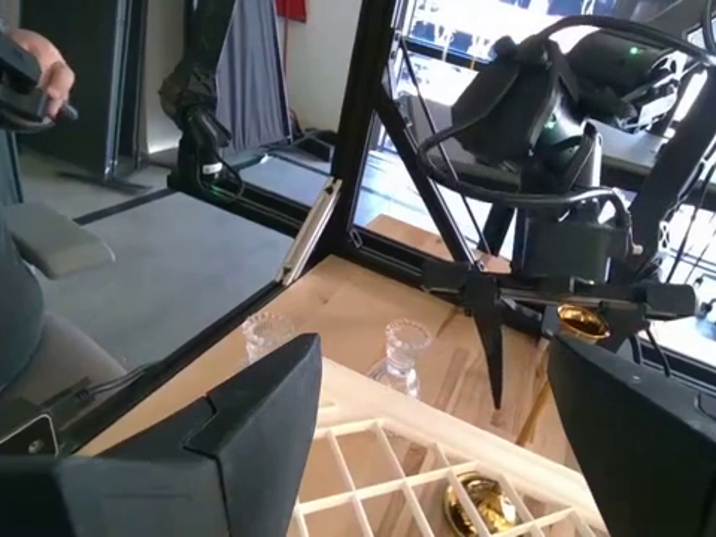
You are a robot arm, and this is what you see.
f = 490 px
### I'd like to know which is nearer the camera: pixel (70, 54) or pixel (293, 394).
Pixel (293, 394).

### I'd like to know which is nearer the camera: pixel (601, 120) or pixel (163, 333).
Pixel (601, 120).

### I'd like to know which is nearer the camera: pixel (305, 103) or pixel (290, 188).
Pixel (290, 188).

